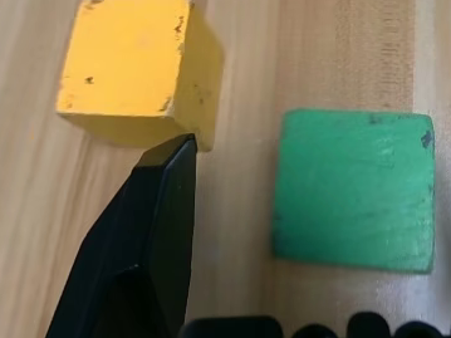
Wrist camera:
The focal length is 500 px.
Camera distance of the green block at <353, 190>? roughly 0.131 m
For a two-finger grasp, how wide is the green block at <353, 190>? roughly 0.042 m
